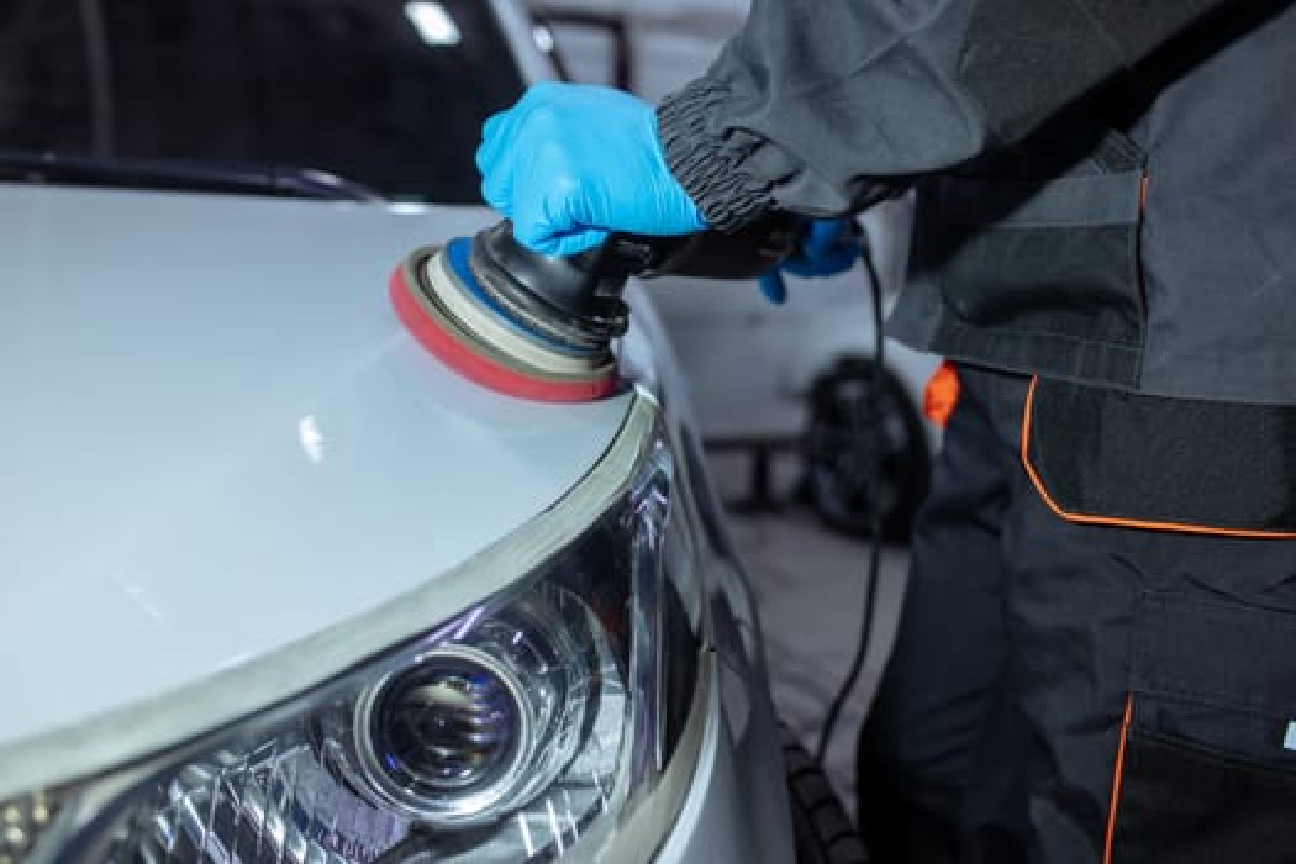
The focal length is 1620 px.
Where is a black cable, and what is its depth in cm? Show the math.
Position in the image: (875, 517)
Opposite edges: (820, 764), (865, 235)
Apparent span = √((865 − 820)² + (764 − 235)²) = 531 px
Real span ≈ 45.7 cm
Depth = focal length × real span ÷ apparent span = 1620 × 45.7 ÷ 531 = 139.4 cm
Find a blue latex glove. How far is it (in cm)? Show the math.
Position in the image: (581, 169)
Opposite edges: (482, 141), (704, 220)
Apparent span = √((704 − 482)² + (220 − 141)²) = 236 px
Real span ≈ 14.1 cm
Depth = focal length × real span ÷ apparent span = 1620 × 14.1 ÷ 236 = 96.8 cm
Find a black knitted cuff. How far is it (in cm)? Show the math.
Position in the image: (709, 159)
Opposite edges: (677, 95), (746, 223)
Apparent span = √((746 − 677)² + (223 − 95)²) = 145 px
Real span ≈ 8.5 cm
Depth = focal length × real span ÷ apparent span = 1620 × 8.5 ÷ 145 = 95.0 cm
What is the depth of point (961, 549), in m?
1.27
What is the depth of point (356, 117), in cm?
170.9
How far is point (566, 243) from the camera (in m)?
0.97
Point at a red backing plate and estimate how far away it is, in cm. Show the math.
Position in the image: (482, 364)
Opposite edges: (388, 292), (601, 398)
Apparent span = √((601 − 388)² + (398 − 292)²) = 238 px
Real span ≈ 14.1 cm
Depth = focal length × real span ÷ apparent span = 1620 × 14.1 ÷ 238 = 96.0 cm
